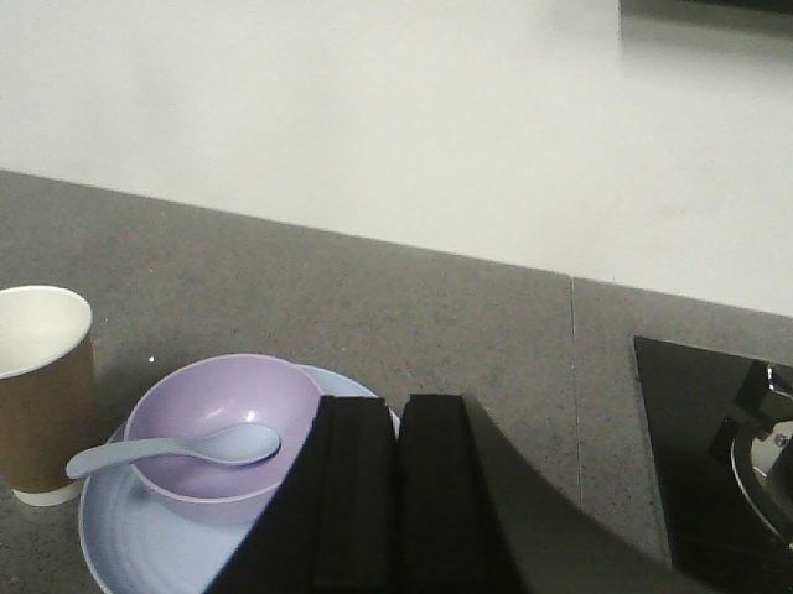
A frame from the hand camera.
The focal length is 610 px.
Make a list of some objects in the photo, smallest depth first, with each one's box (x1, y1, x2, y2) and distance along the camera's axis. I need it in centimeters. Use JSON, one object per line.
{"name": "brown paper cup", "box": [0, 286, 98, 506], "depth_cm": 37.4}
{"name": "light blue plate", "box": [78, 365, 375, 594], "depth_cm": 39.2}
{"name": "purple bowl", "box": [124, 354, 321, 525], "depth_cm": 46.4}
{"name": "black gas stove", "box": [634, 338, 793, 594], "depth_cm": 53.2}

